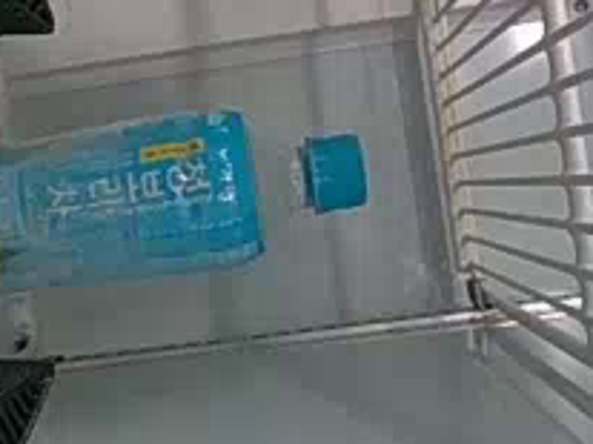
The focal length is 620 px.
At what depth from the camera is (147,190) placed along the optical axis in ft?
0.758

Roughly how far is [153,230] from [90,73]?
0.207 metres

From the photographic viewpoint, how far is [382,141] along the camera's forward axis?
0.406m

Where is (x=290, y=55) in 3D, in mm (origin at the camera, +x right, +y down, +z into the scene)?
(-4, -108, 400)

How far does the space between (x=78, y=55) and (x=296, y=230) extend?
0.594ft

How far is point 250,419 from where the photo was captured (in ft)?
0.836

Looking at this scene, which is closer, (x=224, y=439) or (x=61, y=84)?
(x=224, y=439)

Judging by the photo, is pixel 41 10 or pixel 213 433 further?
pixel 213 433

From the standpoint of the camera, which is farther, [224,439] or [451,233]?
[451,233]

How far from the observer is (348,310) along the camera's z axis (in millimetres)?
408

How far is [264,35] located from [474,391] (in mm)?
250

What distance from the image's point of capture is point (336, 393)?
0.902 ft

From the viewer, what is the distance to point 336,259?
0.407 meters

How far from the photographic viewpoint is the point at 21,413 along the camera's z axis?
0.493 ft

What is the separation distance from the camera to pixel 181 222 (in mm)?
232

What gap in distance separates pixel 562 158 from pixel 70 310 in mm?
310

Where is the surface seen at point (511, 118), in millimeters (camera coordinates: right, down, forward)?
(138, -67, 401)

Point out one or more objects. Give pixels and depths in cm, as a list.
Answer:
- blue bottle (133, 207): 23.1 cm
